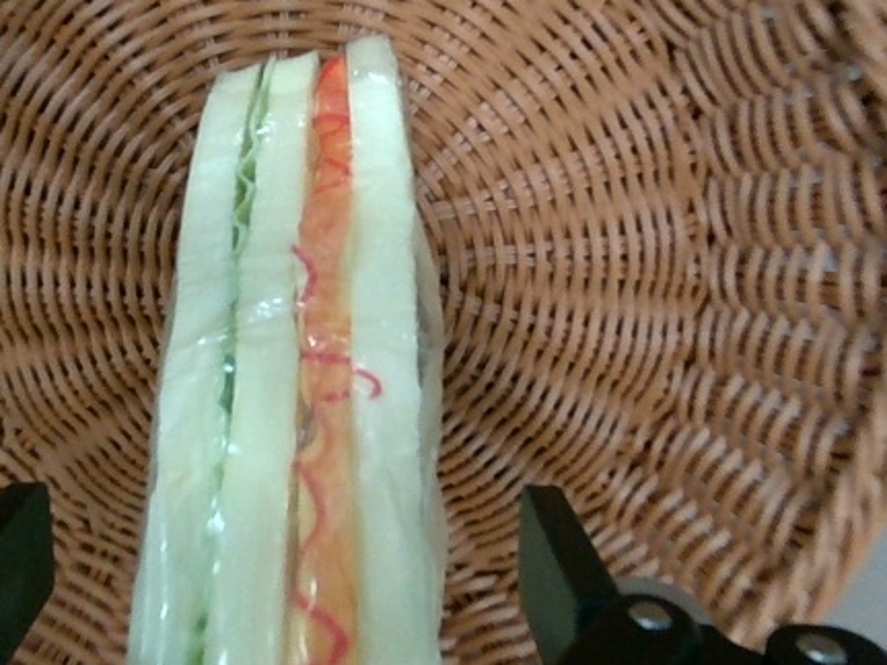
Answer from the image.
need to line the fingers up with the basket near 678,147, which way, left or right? right
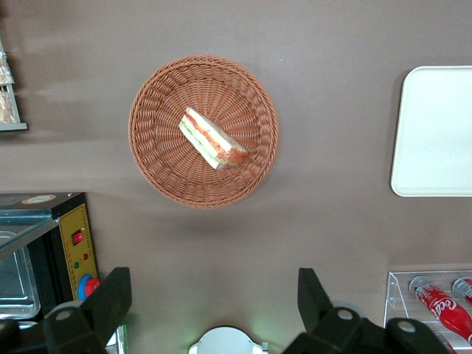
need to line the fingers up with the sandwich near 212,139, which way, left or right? left
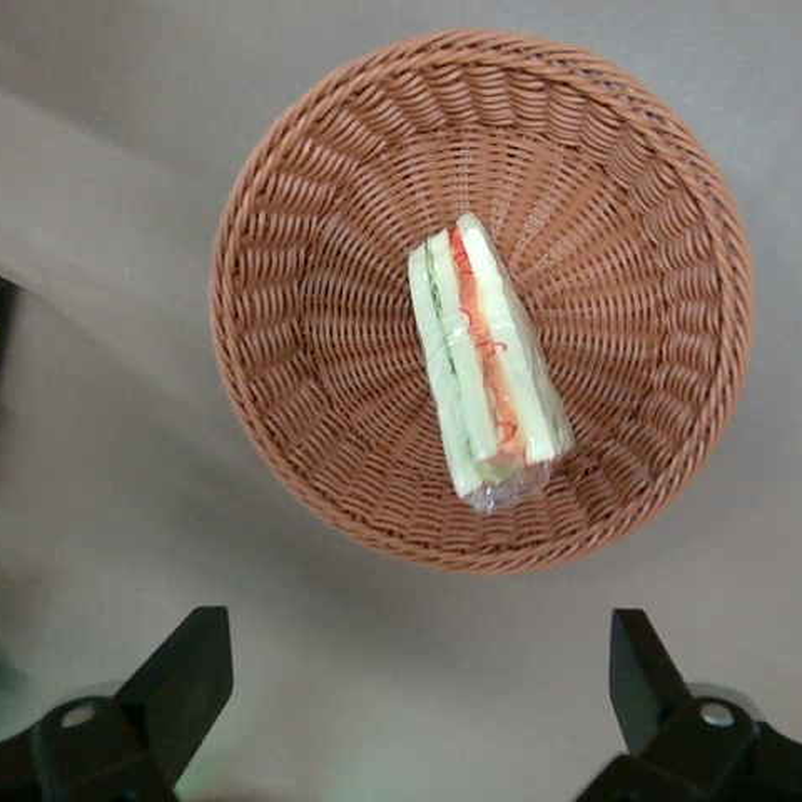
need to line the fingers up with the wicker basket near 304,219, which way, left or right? left
